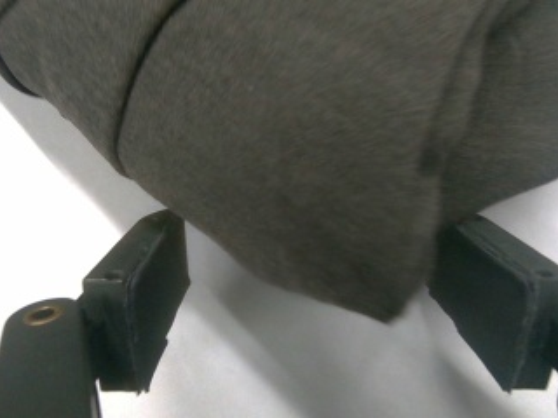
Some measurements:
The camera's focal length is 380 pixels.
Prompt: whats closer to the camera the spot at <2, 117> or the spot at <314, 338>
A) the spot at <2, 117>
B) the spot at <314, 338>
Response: B

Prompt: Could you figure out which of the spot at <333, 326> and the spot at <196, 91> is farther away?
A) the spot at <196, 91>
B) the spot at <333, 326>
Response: B

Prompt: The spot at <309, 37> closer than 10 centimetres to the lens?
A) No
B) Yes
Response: B

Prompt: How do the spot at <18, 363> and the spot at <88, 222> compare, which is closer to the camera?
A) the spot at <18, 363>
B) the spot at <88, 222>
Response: A

